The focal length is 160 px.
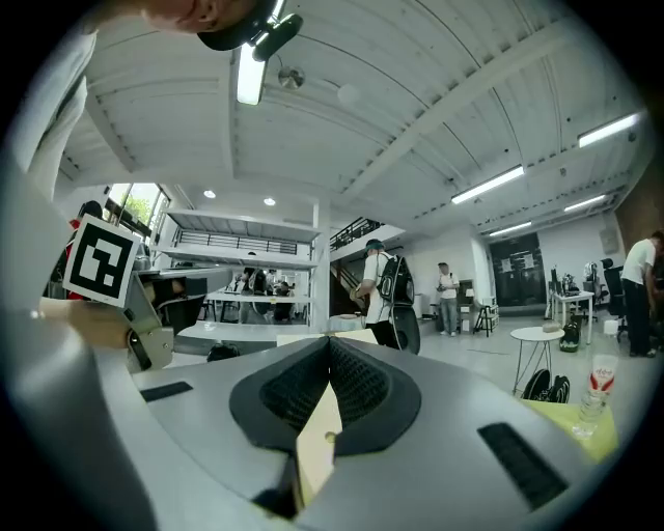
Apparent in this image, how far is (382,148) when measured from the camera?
1771mm

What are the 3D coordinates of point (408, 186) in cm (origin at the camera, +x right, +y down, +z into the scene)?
(137.2, -136.7, 247.8)

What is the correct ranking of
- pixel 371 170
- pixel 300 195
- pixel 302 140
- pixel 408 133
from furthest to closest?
pixel 300 195 → pixel 371 170 → pixel 302 140 → pixel 408 133

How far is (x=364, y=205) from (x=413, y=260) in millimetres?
2859

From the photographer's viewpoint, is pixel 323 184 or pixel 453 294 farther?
pixel 453 294

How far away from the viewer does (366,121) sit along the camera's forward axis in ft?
4.617

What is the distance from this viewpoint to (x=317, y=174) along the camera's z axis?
2335 mm

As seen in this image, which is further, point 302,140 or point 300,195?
point 300,195

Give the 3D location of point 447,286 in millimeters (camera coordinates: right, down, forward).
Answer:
(2739, 580, 3175)

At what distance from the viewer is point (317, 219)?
2467 millimetres

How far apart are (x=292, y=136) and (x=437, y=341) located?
4497 mm

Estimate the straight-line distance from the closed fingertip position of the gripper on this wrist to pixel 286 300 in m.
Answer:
1.668

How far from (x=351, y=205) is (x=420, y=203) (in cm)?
152.2

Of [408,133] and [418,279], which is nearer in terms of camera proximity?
[408,133]

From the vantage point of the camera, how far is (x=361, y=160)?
2.007 meters

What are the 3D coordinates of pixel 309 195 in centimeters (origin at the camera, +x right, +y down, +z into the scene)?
(-37.3, -113.2, 251.1)

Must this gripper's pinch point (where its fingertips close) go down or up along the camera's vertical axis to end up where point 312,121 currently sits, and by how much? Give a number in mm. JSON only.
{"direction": "up", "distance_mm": 1664}

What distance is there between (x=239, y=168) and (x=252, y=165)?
0.842 ft

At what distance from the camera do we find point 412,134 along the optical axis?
1.370 metres

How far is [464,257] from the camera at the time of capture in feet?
11.326

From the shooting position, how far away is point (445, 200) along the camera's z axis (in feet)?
8.924

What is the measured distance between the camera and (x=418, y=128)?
4.196 feet

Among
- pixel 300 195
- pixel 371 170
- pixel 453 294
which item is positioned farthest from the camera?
pixel 453 294

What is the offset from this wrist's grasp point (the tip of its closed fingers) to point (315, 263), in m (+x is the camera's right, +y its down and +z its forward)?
(-0.194, -0.032, 1.862)

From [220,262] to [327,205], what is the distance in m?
1.864

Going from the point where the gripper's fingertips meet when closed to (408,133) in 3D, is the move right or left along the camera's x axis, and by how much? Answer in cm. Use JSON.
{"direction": "right", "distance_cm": 89.8}

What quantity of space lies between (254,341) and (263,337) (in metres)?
0.132
